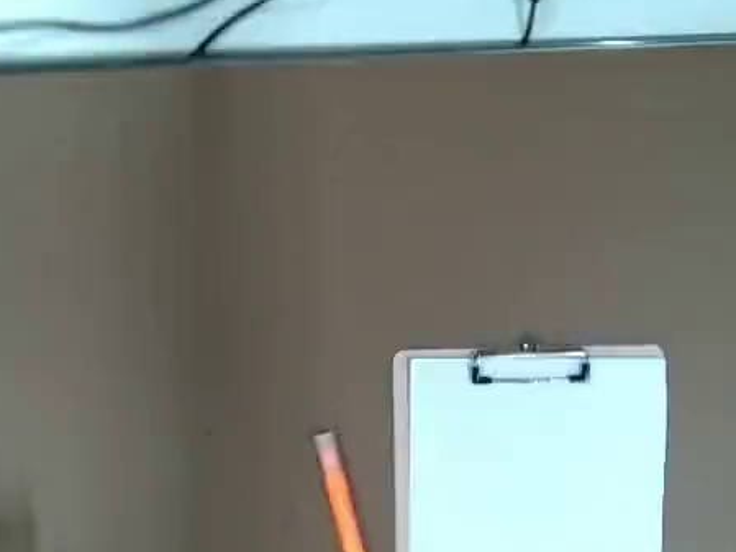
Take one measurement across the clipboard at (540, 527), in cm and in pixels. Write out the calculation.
True size ≈ 22.0 cm
Edge pixels: (397, 527), (661, 527)
Size in pixels = 661 - 397 = 264 px
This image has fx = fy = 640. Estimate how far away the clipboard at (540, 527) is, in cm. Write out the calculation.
Depth = focal length · true size / size in pixels = 640 · 22.0 / 264 = 53.3 cm
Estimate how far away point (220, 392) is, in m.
0.525
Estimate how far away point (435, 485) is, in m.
0.526
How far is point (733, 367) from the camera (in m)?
0.519
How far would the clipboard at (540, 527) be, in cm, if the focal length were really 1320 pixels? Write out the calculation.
Depth = focal length · true size / size in pixels = 1320 · 22.0 / 264 = 110.0 cm
